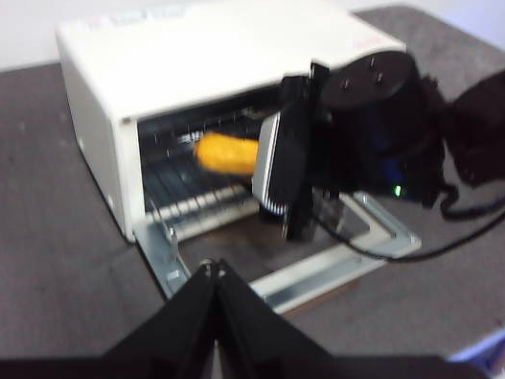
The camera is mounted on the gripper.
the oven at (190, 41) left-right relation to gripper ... left
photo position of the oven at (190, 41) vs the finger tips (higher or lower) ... higher
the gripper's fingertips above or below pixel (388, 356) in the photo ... above
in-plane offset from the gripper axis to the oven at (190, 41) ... left by 1 in; up by 2 in
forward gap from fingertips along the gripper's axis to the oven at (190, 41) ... 16 in
